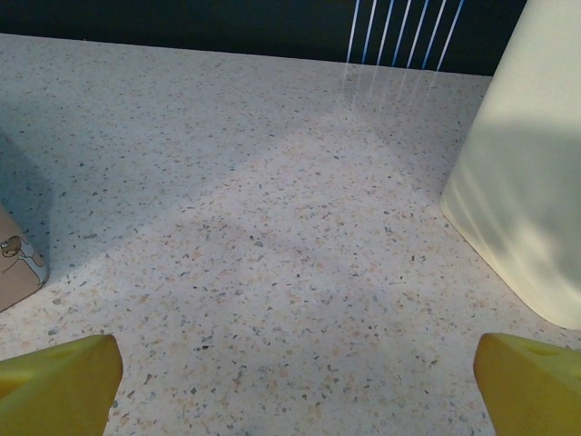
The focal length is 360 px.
> Tell me the distance from the viewpoint to pixel 288,108. I need it in cm. A rough figure will do.
33 cm
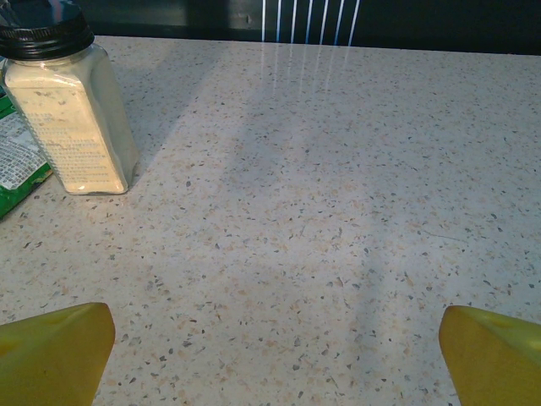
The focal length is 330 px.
> Tell me the distance from the viewpoint to pixel 69,79. I need it in cm. A rough figure will do.
16 cm
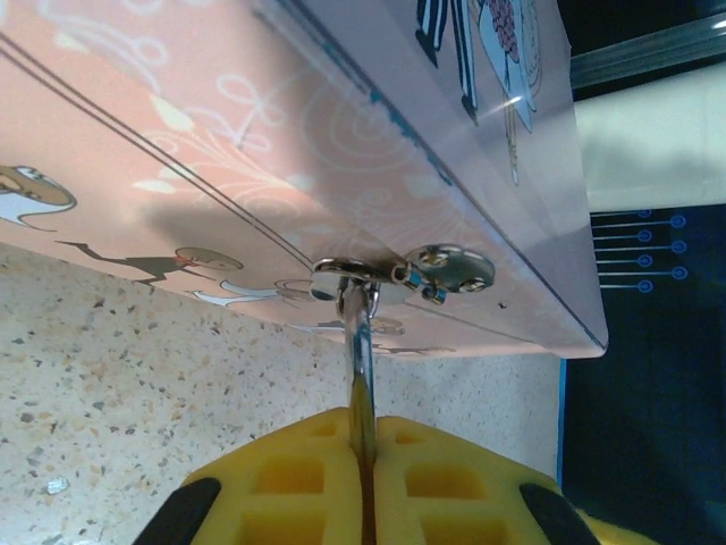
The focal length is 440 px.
> Tell me the distance from the viewpoint to pixel 267,285. I need it in cm. A rough figure will do.
10 cm
